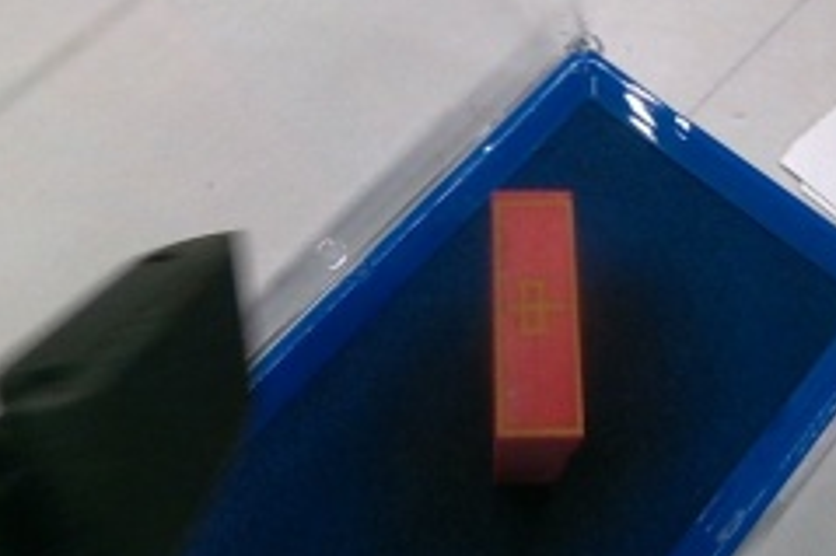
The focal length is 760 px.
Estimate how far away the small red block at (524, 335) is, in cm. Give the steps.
True size ≈ 1.2 cm
Edges: (491, 335), (582, 335)
Size in pixels = 582 − 491 = 91 px
Depth = focal length × true size ÷ size in pixels = 760 × 1.2 ÷ 91 = 10.0 cm
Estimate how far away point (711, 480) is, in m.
0.129
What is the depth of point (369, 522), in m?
0.127
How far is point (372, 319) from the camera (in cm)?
13.8
